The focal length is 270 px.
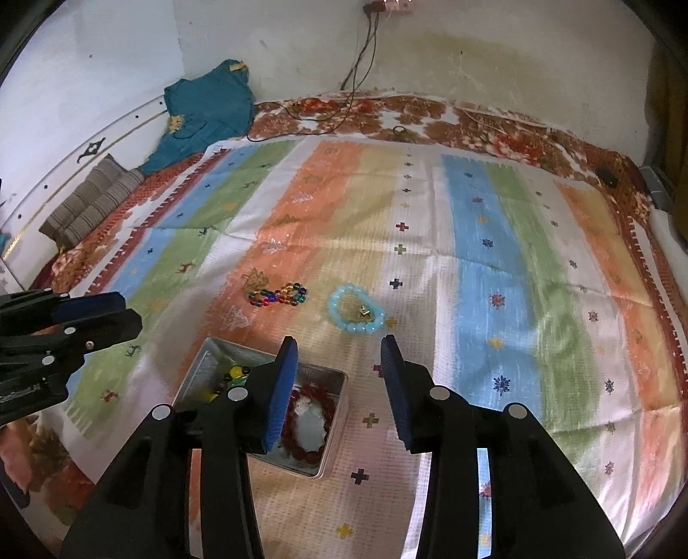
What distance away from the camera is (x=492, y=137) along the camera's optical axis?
2.030 feet

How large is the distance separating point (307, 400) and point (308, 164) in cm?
49.1

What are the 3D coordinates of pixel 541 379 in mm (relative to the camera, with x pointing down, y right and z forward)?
(113, 229, 227)

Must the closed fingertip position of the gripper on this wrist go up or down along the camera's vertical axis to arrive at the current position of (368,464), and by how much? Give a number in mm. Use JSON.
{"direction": "down", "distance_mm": 126}

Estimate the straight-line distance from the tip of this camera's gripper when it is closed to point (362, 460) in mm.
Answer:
142

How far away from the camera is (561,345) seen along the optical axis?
249 millimetres

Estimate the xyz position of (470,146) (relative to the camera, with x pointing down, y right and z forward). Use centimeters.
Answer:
(-37.8, 35.7, 61.4)

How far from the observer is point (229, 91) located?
78.5 centimetres

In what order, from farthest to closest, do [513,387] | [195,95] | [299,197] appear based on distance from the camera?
[195,95], [299,197], [513,387]

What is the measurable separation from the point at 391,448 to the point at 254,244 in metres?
0.340

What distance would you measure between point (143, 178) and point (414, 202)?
83.6 centimetres

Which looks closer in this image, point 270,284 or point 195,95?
point 270,284

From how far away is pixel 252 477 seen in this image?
186 mm

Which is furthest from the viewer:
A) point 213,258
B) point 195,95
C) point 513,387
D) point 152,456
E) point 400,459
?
point 195,95

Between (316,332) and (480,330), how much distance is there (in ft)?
0.634

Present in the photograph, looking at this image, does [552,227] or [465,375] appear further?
[552,227]

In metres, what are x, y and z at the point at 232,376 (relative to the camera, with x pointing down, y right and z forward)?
(0.102, -0.119, 0.253)

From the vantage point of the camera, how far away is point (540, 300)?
29.3cm

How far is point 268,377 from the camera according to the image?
0.287ft

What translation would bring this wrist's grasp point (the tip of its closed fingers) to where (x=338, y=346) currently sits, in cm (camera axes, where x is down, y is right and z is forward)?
(3.5, -0.6, 15.5)

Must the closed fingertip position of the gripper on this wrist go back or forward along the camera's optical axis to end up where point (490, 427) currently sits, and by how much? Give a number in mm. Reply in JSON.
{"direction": "back", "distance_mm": 66}

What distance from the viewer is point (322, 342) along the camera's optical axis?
0.948ft

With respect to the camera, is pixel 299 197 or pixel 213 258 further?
pixel 299 197

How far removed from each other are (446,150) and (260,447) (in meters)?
0.728

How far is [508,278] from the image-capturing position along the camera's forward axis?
1.049 feet

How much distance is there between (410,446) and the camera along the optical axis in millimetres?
66

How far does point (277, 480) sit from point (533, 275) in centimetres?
41.6
